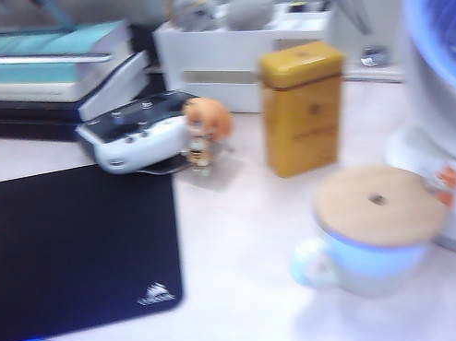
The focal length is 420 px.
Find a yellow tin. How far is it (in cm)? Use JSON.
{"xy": [303, 106], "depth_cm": 45.7}
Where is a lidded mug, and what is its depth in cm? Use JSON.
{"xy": [373, 231], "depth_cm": 31.3}
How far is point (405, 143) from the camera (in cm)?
44.9
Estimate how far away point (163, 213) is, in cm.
47.7
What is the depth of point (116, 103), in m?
0.678
